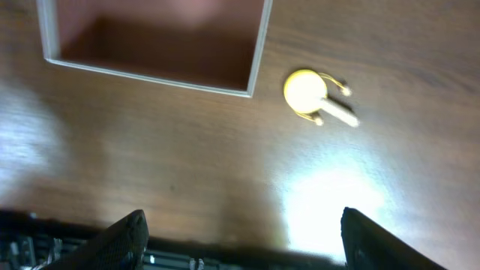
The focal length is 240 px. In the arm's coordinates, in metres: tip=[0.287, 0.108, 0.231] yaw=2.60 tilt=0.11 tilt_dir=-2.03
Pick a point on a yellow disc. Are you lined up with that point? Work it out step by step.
Yellow disc: at (305, 86)
Spot straight below the gripper: (240, 102)
Offset right in the picture ~ 0.083 m
Offset up in the picture ~ 0.022 m
Picture right, in the arm's axes = (cos(yaw), sin(yaw)) = (cos(2.60), sin(2.60)) = (-0.857, 0.516)
Picture up, in the arm's axes = (-sin(yaw), cos(yaw)) = (-0.516, -0.857)
Move = offset right * picture right + offset up * picture up = 0.083 * (-0.857, 0.516) + 0.022 * (-0.516, -0.857) = (-0.082, 0.024) m
Goal = tip + move = (0.287, 0.108) + (-0.082, 0.024) = (0.205, 0.132) m
Distance to move = sqrt((-0.082)**2 + 0.024**2) = 0.085 m
Lined up (within 0.02 m)? 0.085 >= 0.02, so no
